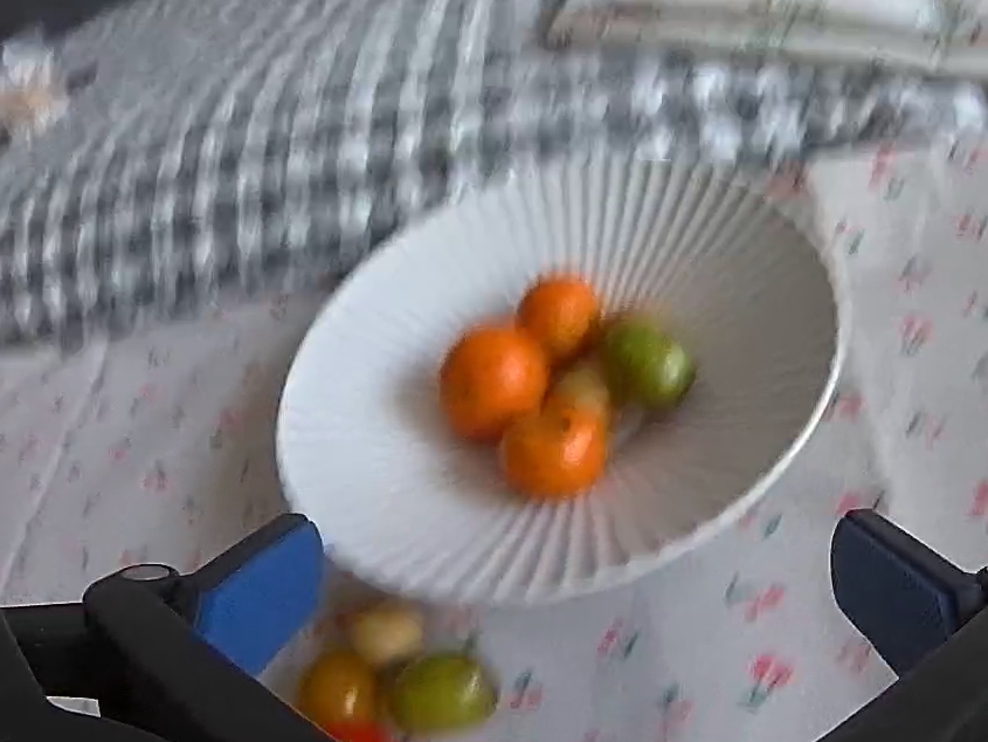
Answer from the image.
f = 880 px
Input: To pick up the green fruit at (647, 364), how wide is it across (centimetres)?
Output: 3.8 cm
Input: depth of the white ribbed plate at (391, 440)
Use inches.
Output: 13.1 in
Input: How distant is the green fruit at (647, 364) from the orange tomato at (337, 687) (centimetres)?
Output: 15.1 cm
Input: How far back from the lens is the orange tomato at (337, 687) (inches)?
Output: 10.1 in
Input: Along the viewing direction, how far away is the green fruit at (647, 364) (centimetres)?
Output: 30.1 cm
